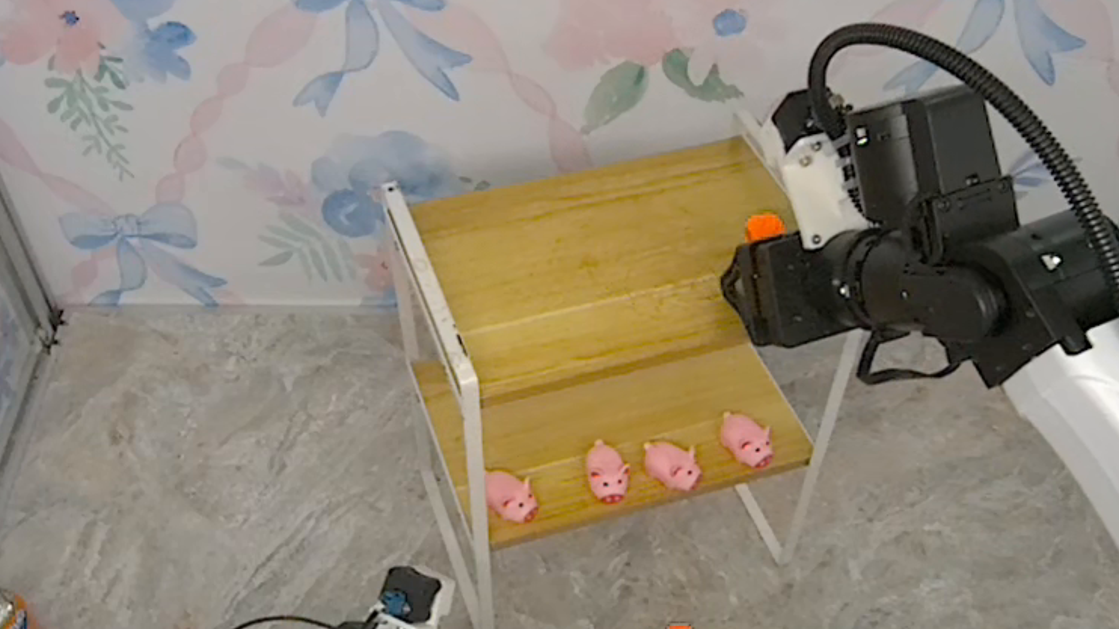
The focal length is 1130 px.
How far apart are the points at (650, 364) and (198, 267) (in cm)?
64.8
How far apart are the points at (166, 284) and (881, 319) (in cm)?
85.3
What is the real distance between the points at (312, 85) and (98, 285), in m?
0.366
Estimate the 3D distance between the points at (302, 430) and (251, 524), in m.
0.115
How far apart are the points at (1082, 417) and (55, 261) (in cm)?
103.5
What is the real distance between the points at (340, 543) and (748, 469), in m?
0.387
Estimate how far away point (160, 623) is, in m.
0.993
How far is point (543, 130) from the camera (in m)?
1.089
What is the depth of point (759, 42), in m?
1.017
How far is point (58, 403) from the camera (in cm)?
115.4
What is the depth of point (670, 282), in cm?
78.7
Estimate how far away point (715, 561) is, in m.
1.033
